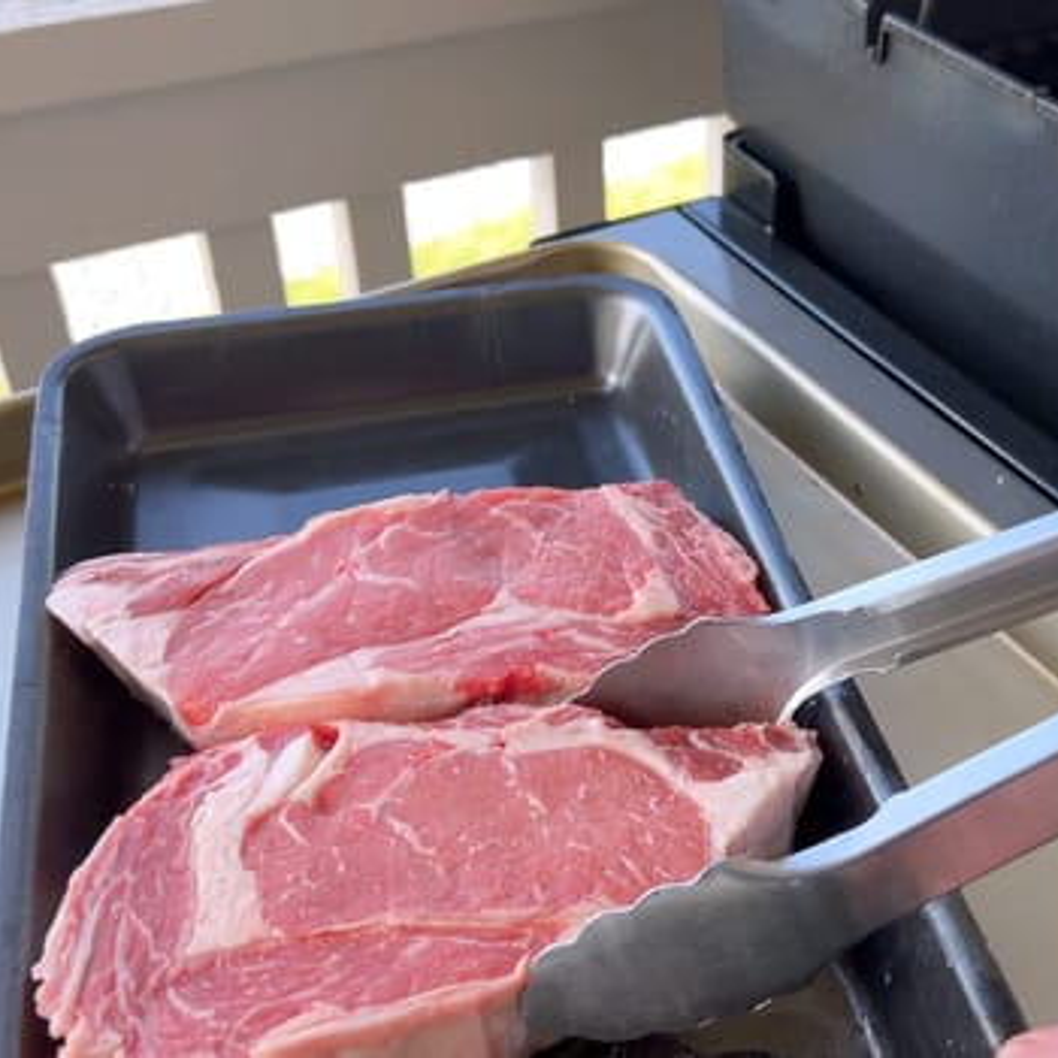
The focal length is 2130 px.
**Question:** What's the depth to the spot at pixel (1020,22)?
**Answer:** Approximately 716 mm

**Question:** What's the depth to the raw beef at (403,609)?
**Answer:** Approximately 563 mm

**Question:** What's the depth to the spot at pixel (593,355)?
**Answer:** Approximately 661 mm

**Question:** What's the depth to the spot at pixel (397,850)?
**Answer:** Approximately 501 mm

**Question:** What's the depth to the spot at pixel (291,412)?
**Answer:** Approximately 637 mm

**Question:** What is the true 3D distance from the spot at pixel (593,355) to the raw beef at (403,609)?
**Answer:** Approximately 130 mm

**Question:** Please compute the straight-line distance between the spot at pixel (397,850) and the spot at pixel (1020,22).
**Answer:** Approximately 366 mm

